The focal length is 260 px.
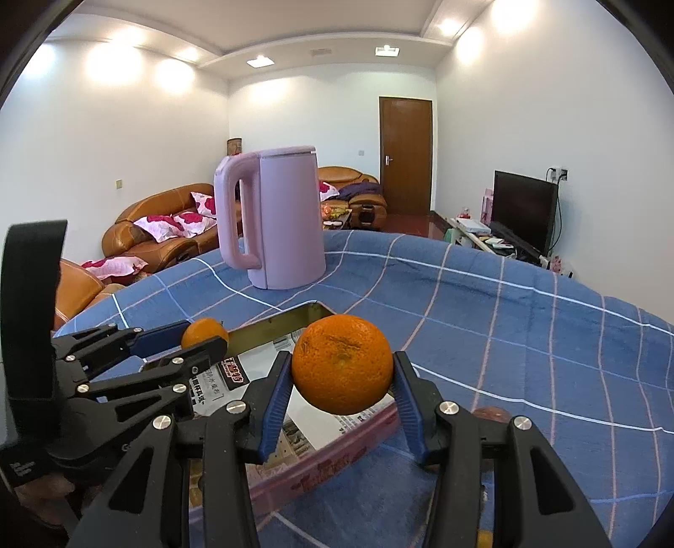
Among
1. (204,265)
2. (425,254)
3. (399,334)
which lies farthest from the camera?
(204,265)

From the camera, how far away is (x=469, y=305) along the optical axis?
1.027 ft

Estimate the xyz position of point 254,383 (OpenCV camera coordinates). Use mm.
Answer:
(-32, 35, 89)

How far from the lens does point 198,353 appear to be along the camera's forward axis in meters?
0.143

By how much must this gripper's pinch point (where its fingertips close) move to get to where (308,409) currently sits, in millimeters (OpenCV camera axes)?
(-27, 64, 73)

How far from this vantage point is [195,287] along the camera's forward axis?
0.376m

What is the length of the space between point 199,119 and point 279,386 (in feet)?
13.972

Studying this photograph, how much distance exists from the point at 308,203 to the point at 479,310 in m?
0.281

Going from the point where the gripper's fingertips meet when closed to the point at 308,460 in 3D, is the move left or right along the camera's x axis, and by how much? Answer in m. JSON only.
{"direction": "left", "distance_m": 0.019}

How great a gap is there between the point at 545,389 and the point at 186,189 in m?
3.398

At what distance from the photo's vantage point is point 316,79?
3.182m

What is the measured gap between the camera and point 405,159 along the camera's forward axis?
145.90 inches

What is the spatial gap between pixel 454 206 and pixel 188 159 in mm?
3696

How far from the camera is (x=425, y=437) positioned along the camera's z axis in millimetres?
65

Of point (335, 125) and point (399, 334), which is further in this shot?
point (335, 125)

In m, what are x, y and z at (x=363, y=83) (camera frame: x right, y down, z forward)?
(0.387, -3.311, 3.161)

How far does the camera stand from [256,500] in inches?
4.14

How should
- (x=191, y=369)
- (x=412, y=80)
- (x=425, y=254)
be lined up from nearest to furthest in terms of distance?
(x=191, y=369) → (x=425, y=254) → (x=412, y=80)

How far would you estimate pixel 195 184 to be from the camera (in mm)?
2751

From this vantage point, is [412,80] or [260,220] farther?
[412,80]

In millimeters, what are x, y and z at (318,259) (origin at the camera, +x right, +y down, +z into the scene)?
(-34, -50, 414)

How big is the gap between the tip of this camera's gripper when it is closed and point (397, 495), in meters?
0.109

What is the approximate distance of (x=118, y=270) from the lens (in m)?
1.030

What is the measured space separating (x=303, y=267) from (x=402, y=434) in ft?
0.935

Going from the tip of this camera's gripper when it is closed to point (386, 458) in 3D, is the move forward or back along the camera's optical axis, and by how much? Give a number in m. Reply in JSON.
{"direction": "forward", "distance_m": 0.030}

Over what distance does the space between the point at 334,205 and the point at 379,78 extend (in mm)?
2518

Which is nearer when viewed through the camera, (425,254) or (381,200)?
(425,254)
